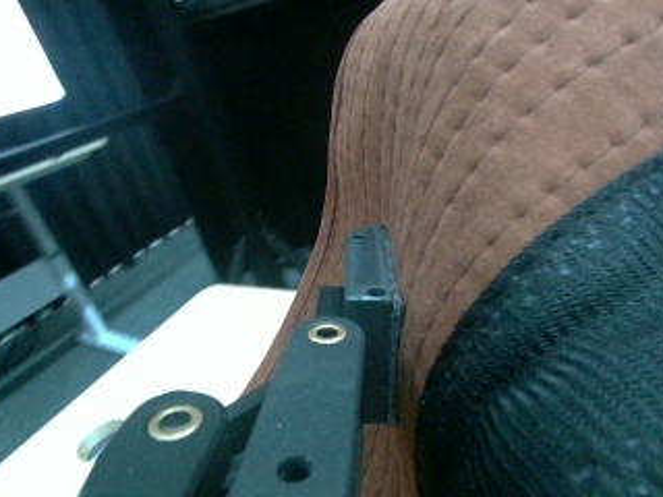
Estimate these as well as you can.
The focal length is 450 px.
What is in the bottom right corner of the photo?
It is a dark, ribbed or mesh-like piece of material with a rounded edge.

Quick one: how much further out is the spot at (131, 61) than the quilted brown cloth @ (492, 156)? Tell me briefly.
116.4 centimeters.

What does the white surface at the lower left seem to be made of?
It looks like a smooth, hard board, perhaps plastic or laminate, with a round hole in it.

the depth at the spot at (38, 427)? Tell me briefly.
Approximately 142.9 centimeters.

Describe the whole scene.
A black gripper is up against a brown quilted cloth that fills much of the upper right, with a dark textured material beside it. A white surface lies below on the left. Behind it are a grey floor, a table-like stand with a metal leg, and dark curtains.

